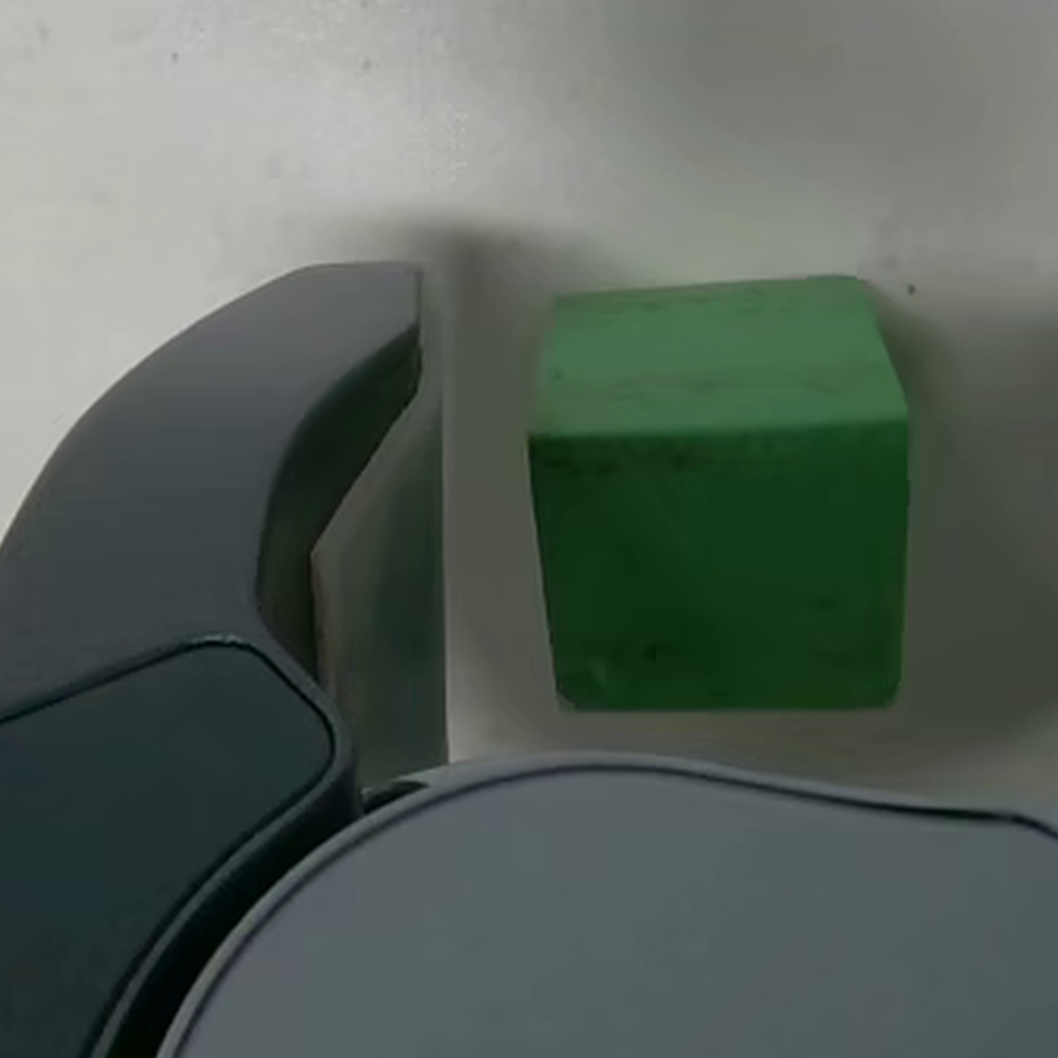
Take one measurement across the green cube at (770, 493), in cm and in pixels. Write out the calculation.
Physical span ≈ 3.7 cm
Edges: (535, 498), (909, 491)
Span in pixels = √((909 - 535)² + (498 - 491)²) = 374 px
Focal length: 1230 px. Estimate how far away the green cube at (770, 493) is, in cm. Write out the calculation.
Depth = focal length · physical span / span in pixels = 1230 · 3.7 / 374 = 12.2 cm
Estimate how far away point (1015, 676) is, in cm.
18.1
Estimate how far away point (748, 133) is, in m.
0.149
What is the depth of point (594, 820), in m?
0.061
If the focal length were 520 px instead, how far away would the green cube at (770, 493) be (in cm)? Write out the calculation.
Depth = focal length · physical span / span in pixels = 520 · 3.7 / 374 = 5.1 cm
